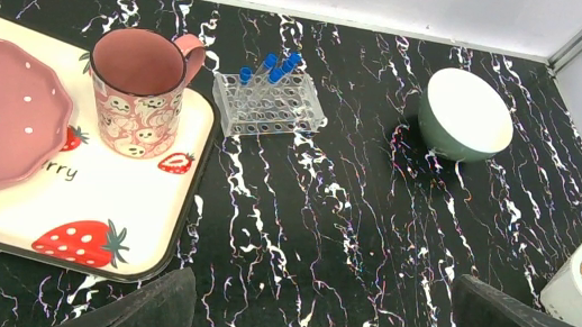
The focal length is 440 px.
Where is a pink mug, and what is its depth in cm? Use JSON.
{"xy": [143, 71], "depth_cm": 46.0}
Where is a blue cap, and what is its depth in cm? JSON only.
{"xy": [245, 74], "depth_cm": 51.0}
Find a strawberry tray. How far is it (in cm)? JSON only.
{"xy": [100, 212], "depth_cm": 46.5}
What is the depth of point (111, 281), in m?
0.45
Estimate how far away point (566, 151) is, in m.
0.84
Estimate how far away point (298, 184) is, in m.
0.58
